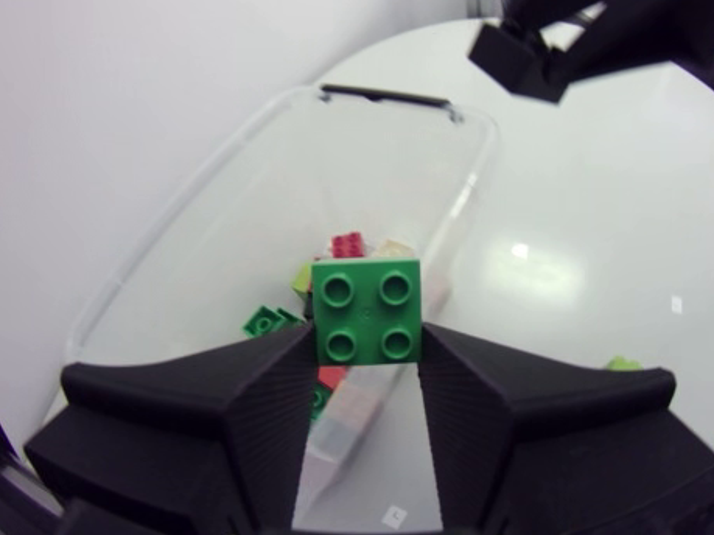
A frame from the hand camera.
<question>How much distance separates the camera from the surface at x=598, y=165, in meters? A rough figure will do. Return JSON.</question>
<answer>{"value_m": 0.37}</answer>
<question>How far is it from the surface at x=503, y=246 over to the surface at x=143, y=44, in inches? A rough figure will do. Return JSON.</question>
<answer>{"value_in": 20}</answer>
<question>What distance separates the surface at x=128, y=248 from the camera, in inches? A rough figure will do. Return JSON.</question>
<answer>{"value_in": 17}</answer>
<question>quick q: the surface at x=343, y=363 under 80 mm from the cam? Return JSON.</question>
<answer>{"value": false}</answer>
